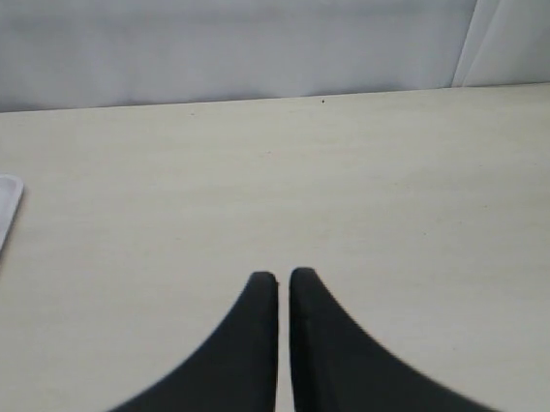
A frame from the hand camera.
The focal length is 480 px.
Tell which is farther away: the spot at (136, 233) or the spot at (212, 401). Reply in plain English.
Answer:
The more distant is the spot at (136, 233).
What's the depth of the spot at (277, 49) in this frame? Reply in plain English.
Answer:
25.8 inches or so.
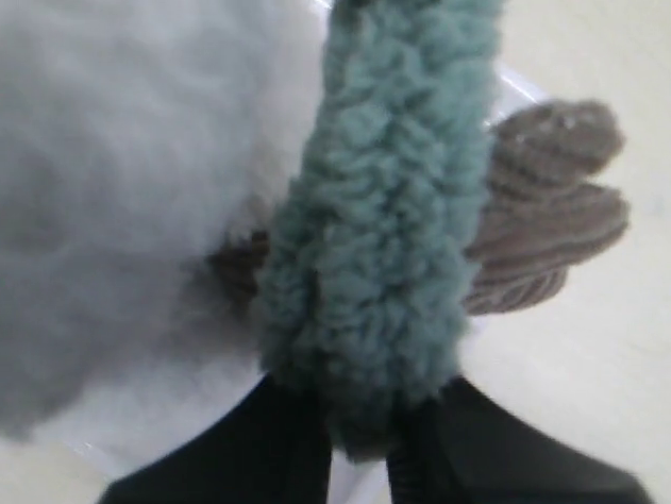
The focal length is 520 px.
Tell which is farther away: the spot at (592, 73) or the spot at (244, 440). Reply in plain English.
Answer:
The more distant is the spot at (592, 73).
What's the depth of the spot at (409, 402) in this frame? Reply in plain English.
Answer:
3.2 inches or so.
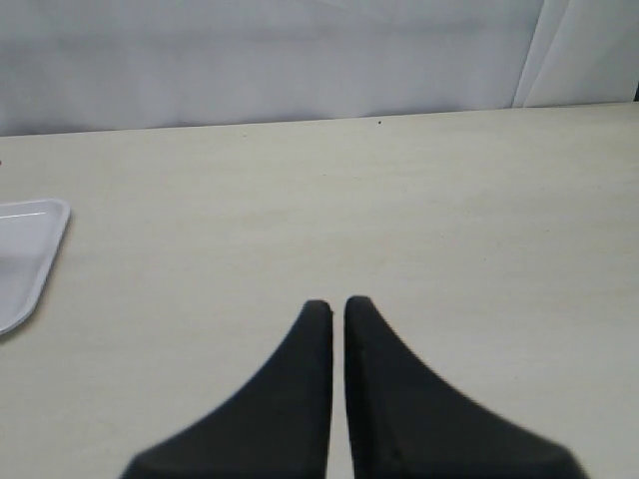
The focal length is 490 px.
Tell which is farther away: the spot at (450, 331) or the spot at (220, 209). Reply in plain English.
Answer:
The more distant is the spot at (220, 209).
What's the depth of the spot at (612, 330) in this frame? Reply in plain English.
Answer:
14.3 inches or so.
